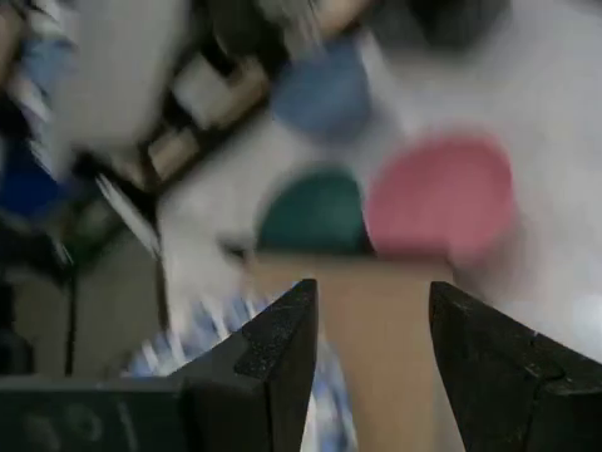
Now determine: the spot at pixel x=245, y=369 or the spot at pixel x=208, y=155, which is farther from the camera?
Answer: The farther one is the spot at pixel x=208, y=155.
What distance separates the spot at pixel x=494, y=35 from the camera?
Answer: 53.4 cm.
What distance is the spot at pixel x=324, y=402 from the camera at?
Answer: I'd say 21.0 cm.
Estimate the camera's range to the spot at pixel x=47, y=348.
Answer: I'd say 236.6 cm.
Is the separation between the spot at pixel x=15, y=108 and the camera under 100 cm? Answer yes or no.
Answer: yes
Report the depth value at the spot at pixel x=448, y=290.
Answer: 9.4 cm.
